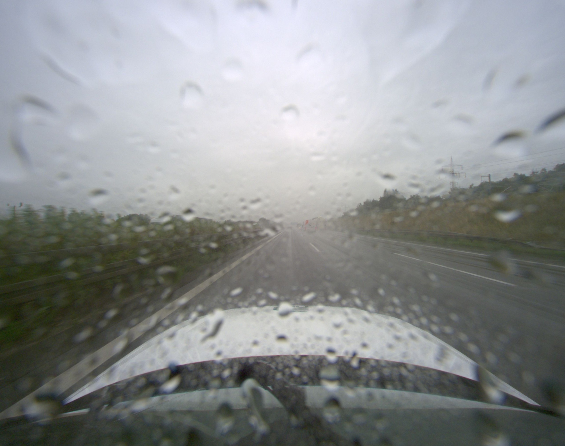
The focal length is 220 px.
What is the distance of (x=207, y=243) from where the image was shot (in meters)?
10.9

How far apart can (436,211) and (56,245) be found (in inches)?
1416

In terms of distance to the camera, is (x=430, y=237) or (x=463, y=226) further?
(x=463, y=226)

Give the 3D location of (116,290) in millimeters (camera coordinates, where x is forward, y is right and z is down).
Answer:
(4936, -3735, 1505)

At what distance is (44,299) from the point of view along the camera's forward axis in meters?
3.64

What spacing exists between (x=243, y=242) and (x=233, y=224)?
121 inches

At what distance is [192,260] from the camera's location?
849 cm

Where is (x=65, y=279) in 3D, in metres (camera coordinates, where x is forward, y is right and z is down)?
(3.90, -3.83, 0.99)

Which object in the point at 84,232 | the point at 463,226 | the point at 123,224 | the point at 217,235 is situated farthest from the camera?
the point at 463,226

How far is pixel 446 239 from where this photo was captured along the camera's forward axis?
680 inches

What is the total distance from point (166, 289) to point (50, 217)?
2.94m

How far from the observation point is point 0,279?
328 centimetres

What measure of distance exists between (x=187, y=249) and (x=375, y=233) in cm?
2814

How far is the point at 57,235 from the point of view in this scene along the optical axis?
4087 mm

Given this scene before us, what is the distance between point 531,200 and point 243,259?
2491cm

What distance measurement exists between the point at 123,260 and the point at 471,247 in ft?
60.7

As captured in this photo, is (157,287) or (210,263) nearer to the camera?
(157,287)

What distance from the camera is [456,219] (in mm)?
23458

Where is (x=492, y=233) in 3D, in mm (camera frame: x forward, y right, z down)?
(16482, 16311, 781)

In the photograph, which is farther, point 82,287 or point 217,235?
point 217,235

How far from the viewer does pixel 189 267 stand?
7.64 meters

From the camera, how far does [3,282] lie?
3.20 m

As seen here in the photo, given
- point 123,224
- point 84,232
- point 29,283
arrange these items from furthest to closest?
point 123,224
point 84,232
point 29,283
